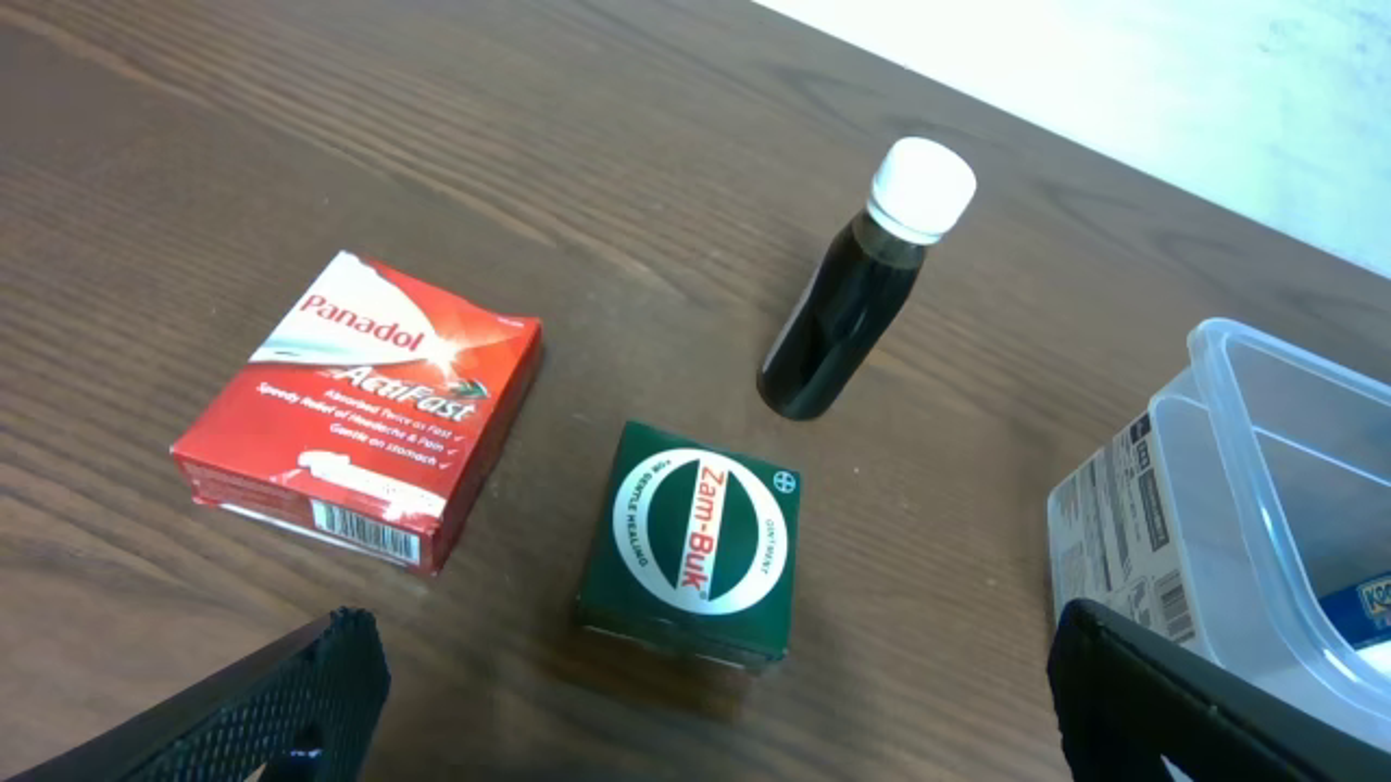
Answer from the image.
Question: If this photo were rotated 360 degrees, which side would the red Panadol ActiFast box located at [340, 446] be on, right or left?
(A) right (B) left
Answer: B

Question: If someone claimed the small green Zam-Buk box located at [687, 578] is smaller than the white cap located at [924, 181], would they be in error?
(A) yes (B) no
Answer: A

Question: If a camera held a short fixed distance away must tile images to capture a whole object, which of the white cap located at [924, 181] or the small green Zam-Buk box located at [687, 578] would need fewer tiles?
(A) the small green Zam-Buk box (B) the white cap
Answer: B

